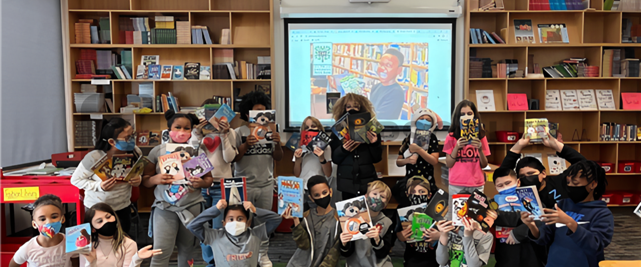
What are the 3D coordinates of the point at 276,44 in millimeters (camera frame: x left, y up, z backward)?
(525, 1051, -5129)

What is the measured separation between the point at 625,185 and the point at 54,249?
20.3 feet

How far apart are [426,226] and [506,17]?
137 inches

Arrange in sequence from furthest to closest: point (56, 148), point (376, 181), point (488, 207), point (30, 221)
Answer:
point (56, 148), point (30, 221), point (376, 181), point (488, 207)

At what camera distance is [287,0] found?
5.08 meters

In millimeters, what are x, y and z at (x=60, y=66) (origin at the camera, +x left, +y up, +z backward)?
(3017, 781, -5020)

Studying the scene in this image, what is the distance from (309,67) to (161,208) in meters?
2.90

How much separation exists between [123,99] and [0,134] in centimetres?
134

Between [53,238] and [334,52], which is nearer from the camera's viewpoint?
[53,238]

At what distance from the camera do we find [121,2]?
523 centimetres

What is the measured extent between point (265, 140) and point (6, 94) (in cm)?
286

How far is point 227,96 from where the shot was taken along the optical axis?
5266 mm

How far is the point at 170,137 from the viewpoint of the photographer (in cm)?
275

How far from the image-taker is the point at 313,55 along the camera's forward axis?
512cm

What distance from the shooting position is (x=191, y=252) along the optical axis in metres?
2.87

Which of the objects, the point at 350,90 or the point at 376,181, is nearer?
the point at 376,181

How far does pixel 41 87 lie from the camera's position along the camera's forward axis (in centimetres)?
466

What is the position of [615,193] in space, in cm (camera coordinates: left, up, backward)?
(-358, -72, -525)

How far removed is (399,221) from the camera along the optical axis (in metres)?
2.72

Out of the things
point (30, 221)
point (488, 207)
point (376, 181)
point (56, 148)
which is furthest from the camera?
point (56, 148)

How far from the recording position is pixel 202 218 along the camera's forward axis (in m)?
2.57

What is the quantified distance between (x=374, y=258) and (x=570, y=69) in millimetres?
3933
